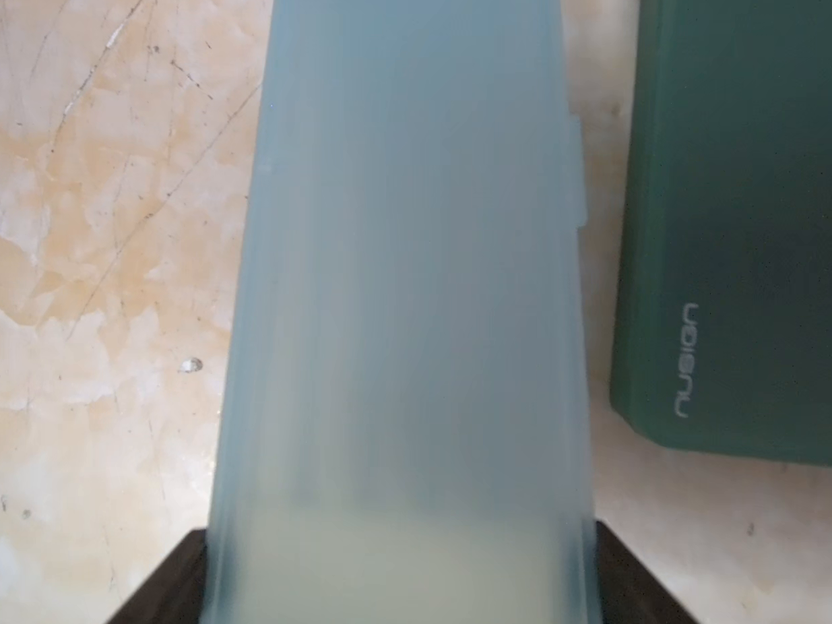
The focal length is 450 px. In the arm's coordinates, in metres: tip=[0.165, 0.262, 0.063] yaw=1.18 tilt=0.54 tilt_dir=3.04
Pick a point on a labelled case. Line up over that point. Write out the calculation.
Labelled case: pixel (810, 22)
Where the gripper would land: (419, 477)
Gap right in the picture ≈ 0.100 m
Gap up in the picture ≈ 0.118 m
Picture right, in the arm's axes = (cos(yaw), sin(yaw)) = (cos(1.18), sin(1.18)) = (0.381, 0.925)
Picture up, in the arm's axes = (-sin(yaw), cos(yaw)) = (-0.925, 0.381)
Move = gap right × picture right + gap up × picture up = 0.100 × (0.381, 0.925) + 0.118 × (-0.925, 0.381) = (-0.071, 0.137) m
Goal = tip + move = (0.165, 0.262) + (-0.071, 0.137) = (0.094, 0.399) m
Distance to move = √((-0.071)² + 0.137²) = 0.154 m
Lined up to begin with (within 0.02 m)? 0.154 ≥ 0.02, so no
